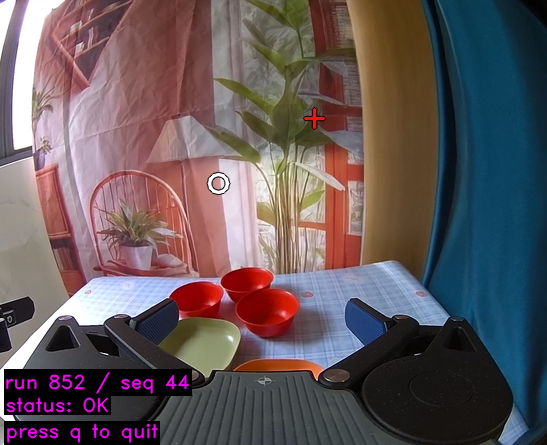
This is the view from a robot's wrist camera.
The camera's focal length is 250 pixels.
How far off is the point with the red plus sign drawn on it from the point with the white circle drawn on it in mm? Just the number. 317
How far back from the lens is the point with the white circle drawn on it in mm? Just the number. 710
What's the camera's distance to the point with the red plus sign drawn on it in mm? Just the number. 636
